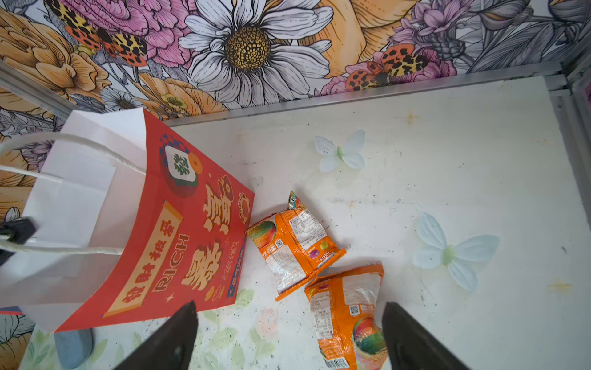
Give the along-axis distance from the fingertip plane to the crinkly orange packet at pixel [298, 251]. Answer in cm.
Answer:
22 cm
Does the end effector need a leftward or rightward shift to align with the crinkly orange packet at pixel [298, 251]?
Answer:
right
